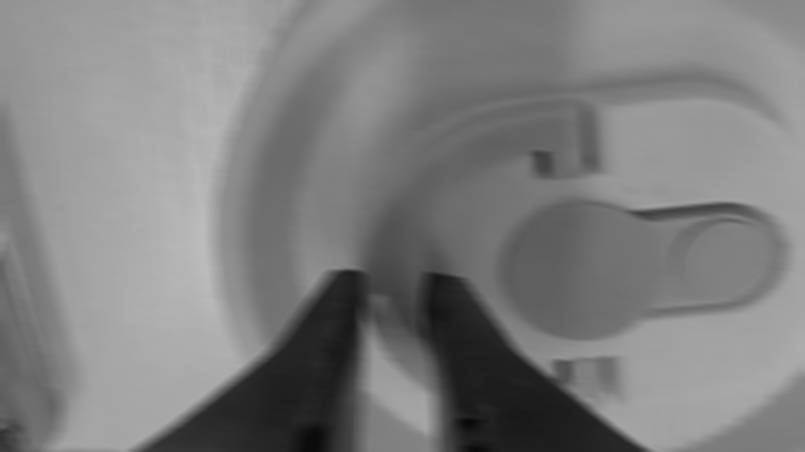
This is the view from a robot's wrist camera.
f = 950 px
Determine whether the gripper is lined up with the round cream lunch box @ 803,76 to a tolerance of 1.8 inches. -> No.
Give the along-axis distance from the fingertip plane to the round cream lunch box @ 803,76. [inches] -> 1.0
